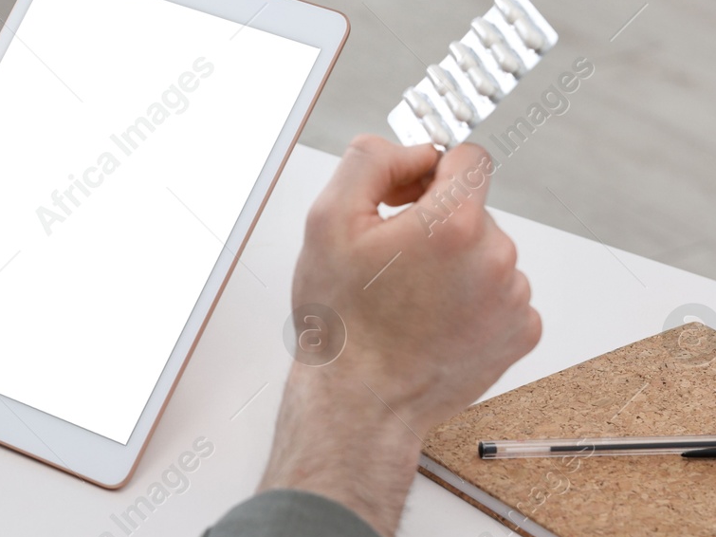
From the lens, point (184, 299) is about 90 centimetres away.
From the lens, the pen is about 86 centimetres away.
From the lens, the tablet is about 93 centimetres away.
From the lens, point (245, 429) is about 90 centimetres away.
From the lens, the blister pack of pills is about 84 centimetres away.
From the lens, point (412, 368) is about 82 centimetres away.
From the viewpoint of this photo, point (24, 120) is 96 centimetres away.
